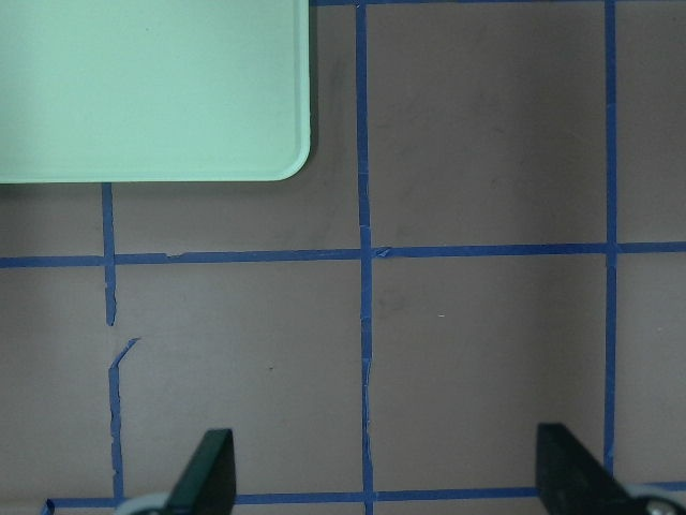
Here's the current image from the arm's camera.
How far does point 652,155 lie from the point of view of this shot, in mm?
478 mm.
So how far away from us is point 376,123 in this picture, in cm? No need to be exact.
47 cm.
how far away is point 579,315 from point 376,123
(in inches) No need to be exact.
11 in.
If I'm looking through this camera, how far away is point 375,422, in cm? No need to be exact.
50 cm.
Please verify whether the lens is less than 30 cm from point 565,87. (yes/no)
No.
